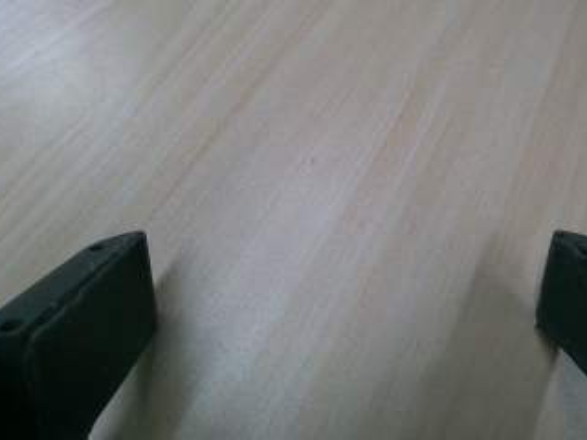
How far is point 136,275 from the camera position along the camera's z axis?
0.268 feet

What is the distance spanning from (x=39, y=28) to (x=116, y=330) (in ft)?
0.432

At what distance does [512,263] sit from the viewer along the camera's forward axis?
0.341 feet

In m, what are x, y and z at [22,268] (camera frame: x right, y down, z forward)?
(-0.071, 0.013, 0.107)

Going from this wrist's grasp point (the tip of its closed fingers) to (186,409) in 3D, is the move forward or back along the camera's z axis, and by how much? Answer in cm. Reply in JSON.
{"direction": "back", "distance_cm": 2.2}

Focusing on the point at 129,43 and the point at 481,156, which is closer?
the point at 481,156

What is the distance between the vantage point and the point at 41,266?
0.107 metres

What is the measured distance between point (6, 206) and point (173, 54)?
2.85 inches

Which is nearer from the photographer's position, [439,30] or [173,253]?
[173,253]

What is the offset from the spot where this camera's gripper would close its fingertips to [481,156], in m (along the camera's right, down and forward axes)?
(0.044, -0.027, 0.006)

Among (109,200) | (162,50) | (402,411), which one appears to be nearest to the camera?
(402,411)

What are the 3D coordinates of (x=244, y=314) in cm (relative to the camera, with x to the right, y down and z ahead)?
(-1.2, 2.4, 10.0)

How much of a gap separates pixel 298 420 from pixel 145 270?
4.7cm

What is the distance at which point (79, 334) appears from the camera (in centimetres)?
6.5

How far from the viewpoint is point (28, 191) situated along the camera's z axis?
117 millimetres

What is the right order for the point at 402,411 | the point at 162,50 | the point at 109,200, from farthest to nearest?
the point at 162,50
the point at 109,200
the point at 402,411

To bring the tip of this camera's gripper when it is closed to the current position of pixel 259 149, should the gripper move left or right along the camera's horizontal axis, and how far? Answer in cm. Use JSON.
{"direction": "left", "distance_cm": 2.4}

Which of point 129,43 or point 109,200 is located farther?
point 129,43

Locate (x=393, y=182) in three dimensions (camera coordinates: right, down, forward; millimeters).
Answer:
(29, -11, 116)

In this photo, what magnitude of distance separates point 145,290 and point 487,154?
10.3cm

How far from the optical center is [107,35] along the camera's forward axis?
0.146 metres

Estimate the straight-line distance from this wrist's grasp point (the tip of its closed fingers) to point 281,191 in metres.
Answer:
0.023

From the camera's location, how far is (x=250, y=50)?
142 millimetres

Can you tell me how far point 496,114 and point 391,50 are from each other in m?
0.043

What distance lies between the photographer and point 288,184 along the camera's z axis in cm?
11.7

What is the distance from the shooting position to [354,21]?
14.8 centimetres

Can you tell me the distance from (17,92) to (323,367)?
0.132m
